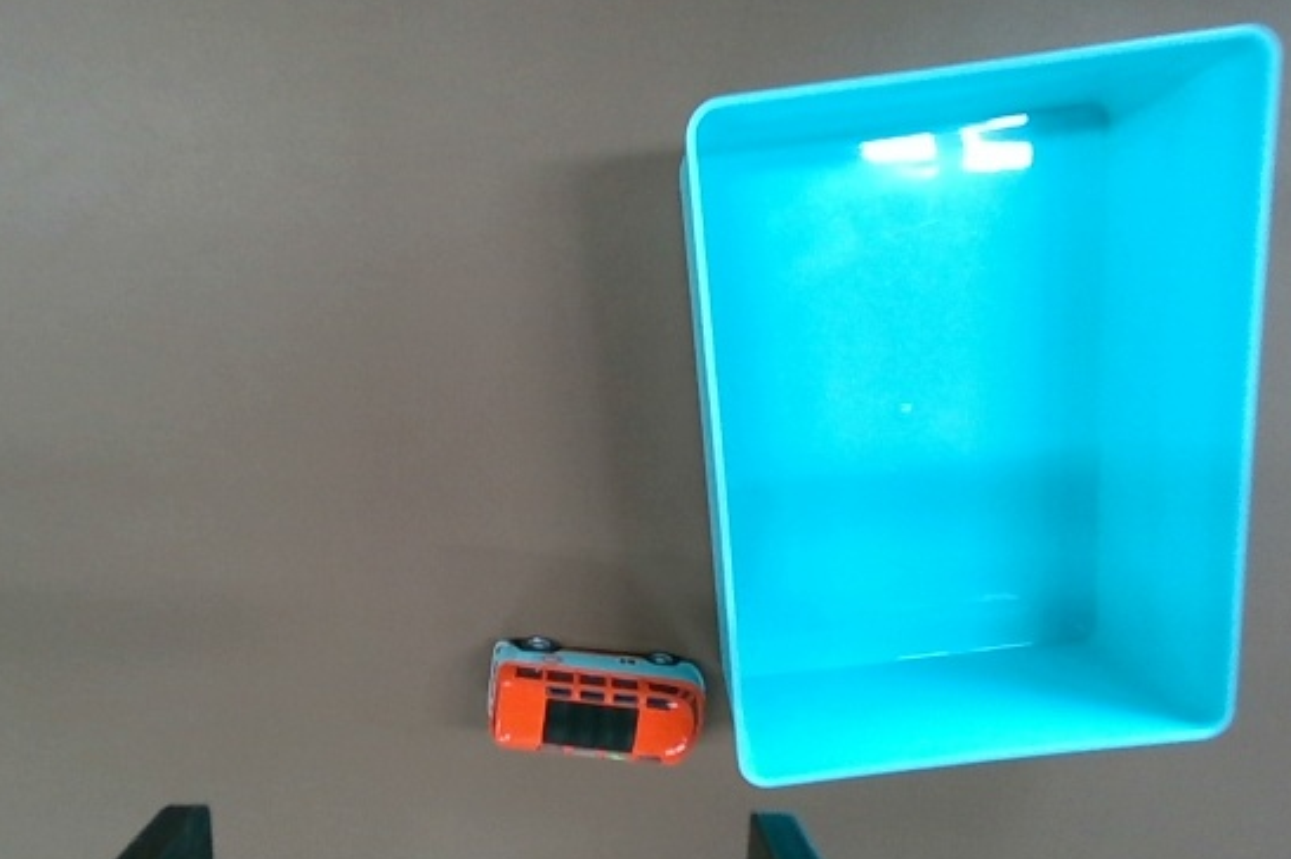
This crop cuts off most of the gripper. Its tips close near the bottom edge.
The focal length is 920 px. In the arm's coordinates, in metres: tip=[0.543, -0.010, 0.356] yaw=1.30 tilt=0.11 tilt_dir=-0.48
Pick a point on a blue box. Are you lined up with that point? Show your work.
Blue box: pixel (975, 277)
Going straight down, the gripper lands at: (536, 464)
Offset right in the picture: about 0.237 m
Offset up in the picture: about 0.101 m
Picture right, in the arm's axes = (cos(yaw), sin(yaw)) = (cos(1.30), sin(1.30)) = (0.267, 0.964)
Picture up, in the arm's axes = (-sin(yaw), cos(yaw)) = (-0.964, 0.267)
Move = offset right * picture right + offset up * picture up = 0.237 * (0.267, 0.964) + 0.101 * (-0.964, 0.267) = (-0.034, 0.255) m
New position = tip + move = (0.543, -0.010) + (-0.034, 0.255) = (0.509, 0.245) m
Length of the move = sqrt((-0.034)^2 + 0.255^2) = 0.257 m
Lined up (within 0.02 m)? 0.257 >= 0.02, so no
